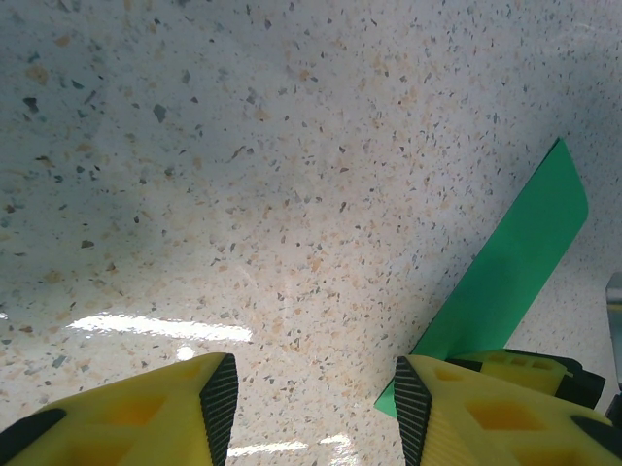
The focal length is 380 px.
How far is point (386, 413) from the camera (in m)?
0.209
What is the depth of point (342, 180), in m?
0.142
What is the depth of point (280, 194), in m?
0.129
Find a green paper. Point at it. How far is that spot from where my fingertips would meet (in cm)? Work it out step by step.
Where the fingertips would meet: pixel (316, 371), depth ≈ 9.3 cm
Green paper: pixel (482, 311), depth ≈ 23.6 cm
Forward = object depth - fingertip depth = 23.6 - 9.3 = 14.3 cm
Right of the fingertips ≈ 10.6 cm
Down from the fingertips ≈ 1.5 cm
Total distance = sqrt(forward^2 + right^2 + down^2) = sqrt(14.3^2 + 10.6^2 + 1.5^2) = 17.9 cm
